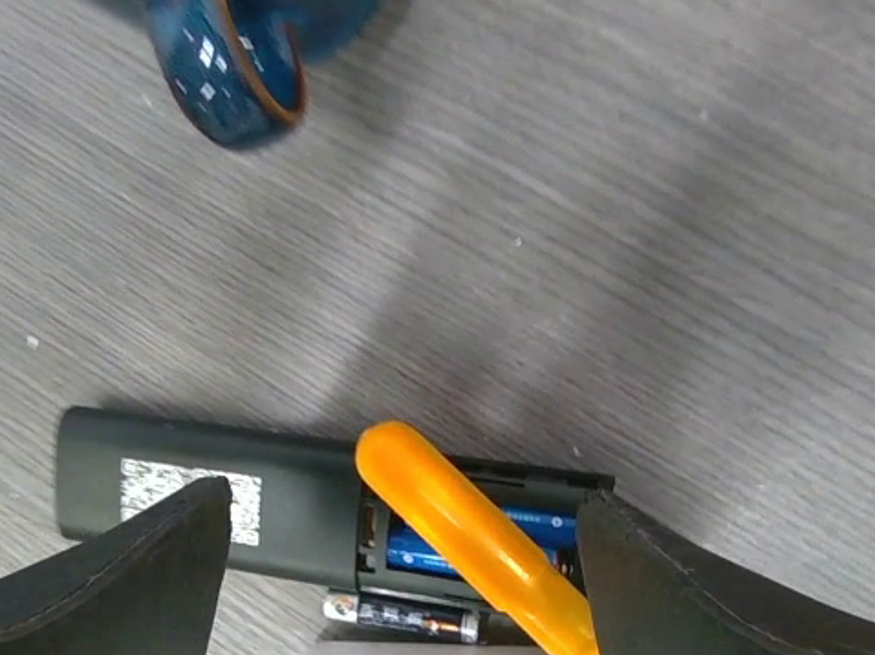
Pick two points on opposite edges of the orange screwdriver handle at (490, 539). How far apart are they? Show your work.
True size ≈ 1.6 cm
Endpoints: (459, 572), (510, 520)
Size in the image = √((510 - 459)² + (572 - 520)²) = 73 px
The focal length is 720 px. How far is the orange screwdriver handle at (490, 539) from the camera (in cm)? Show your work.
Depth = focal length × true size / size in the image = 720 × 1.6 / 73 = 15.8 cm
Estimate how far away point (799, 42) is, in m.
0.15
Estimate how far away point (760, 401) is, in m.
0.17
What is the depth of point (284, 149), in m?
0.18
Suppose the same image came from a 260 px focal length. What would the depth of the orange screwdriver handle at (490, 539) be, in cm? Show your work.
Depth = focal length × true size / size in the image = 260 × 1.6 / 73 = 5.7 cm
